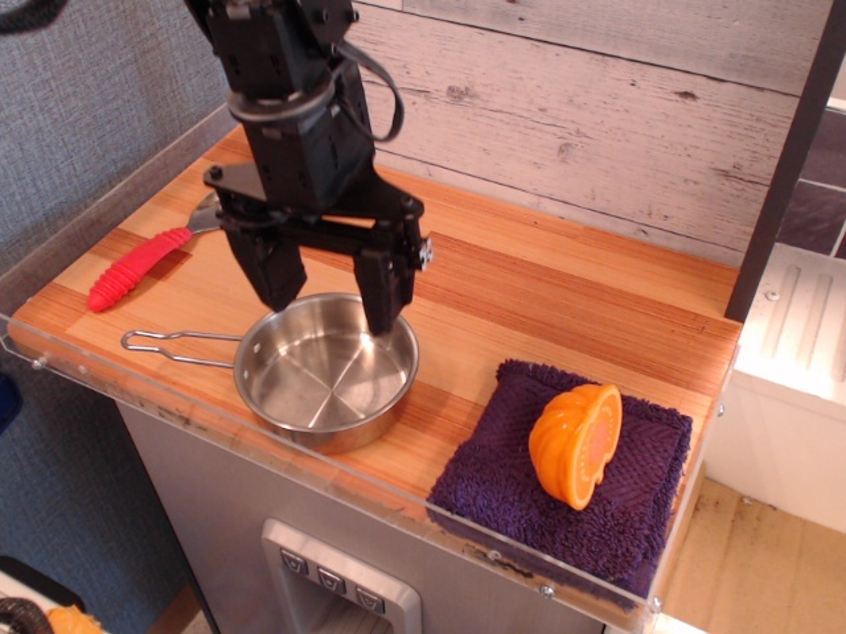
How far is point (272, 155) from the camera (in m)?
0.30
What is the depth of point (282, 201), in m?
0.32
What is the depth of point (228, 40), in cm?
27.5
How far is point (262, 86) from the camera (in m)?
0.28
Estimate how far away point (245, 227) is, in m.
0.34
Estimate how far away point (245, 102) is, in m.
0.29
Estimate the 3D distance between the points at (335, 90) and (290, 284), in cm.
10.9
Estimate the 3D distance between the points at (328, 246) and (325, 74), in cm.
7.2
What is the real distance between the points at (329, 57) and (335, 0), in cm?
2.0
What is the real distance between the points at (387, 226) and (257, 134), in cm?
6.1
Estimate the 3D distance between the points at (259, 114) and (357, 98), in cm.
5.1
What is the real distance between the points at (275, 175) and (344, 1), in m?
0.07
